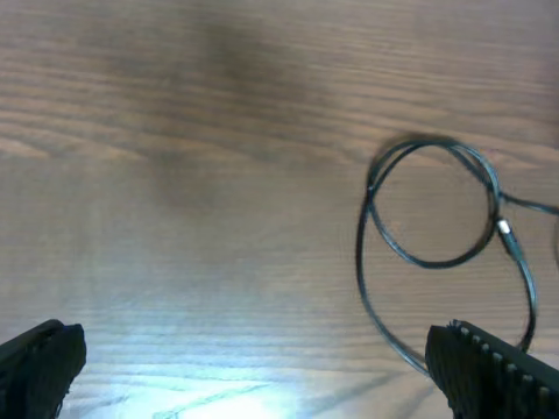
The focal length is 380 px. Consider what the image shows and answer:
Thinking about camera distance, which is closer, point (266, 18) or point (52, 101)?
point (52, 101)

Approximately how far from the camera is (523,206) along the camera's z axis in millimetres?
374

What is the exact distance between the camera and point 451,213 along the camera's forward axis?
355mm

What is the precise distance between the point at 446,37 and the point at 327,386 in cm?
34.4

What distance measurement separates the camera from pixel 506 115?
382 millimetres

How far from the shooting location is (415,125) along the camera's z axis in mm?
358

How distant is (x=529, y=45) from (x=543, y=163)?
123mm

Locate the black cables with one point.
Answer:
(499, 227)

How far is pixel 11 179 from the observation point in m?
0.274

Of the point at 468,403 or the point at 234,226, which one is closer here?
the point at 468,403

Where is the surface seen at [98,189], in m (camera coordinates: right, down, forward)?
(-0.142, -0.016, 0.288)

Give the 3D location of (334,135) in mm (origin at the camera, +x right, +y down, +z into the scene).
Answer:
(48, -65, 338)

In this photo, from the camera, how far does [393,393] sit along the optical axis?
323mm

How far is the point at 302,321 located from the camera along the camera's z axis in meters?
0.313

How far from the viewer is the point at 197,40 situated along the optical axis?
1.052 feet

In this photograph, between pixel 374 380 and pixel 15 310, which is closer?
pixel 15 310

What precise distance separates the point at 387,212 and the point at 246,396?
0.637ft

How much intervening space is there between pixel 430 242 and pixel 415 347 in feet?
0.303
